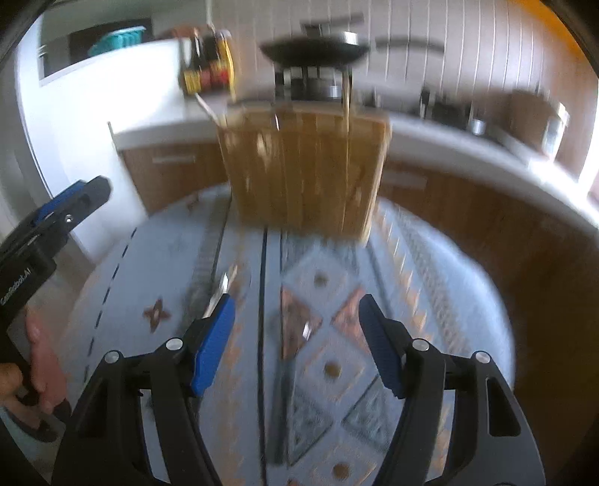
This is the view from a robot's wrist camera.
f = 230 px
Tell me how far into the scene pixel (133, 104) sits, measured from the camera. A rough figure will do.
Close to 46 cm.

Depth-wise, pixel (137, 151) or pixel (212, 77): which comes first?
I'd say pixel (137, 151).

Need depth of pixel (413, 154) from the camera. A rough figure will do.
Depth: 33 cm.

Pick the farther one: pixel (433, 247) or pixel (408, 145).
It's pixel (408, 145).

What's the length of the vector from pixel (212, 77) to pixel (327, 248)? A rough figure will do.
Approximately 79 cm.

